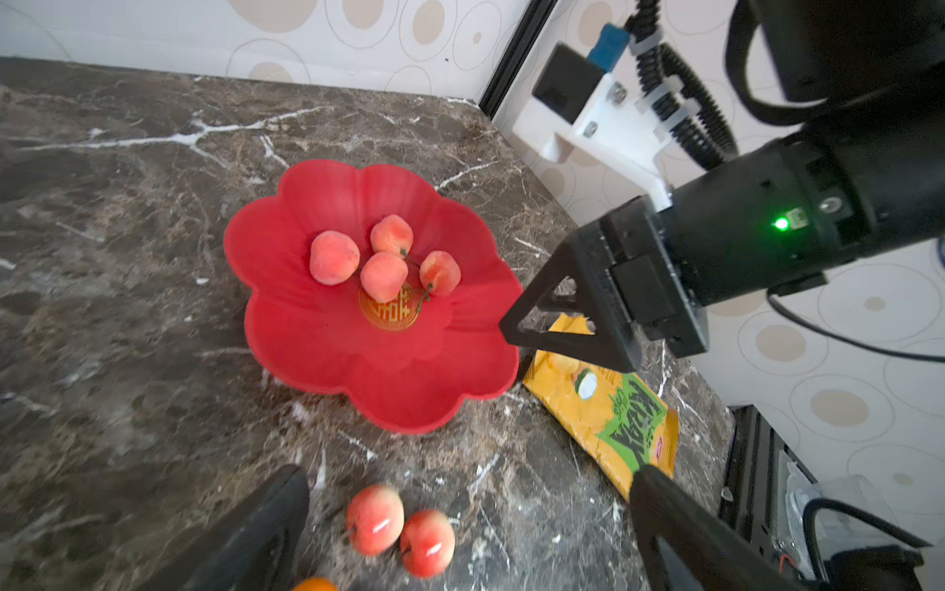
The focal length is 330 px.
Direction to move the gripper sideways, away from the gold emblem: right.
The red fruit bowl near (x=408, y=364) is, relative to the gripper in this image, on the left.
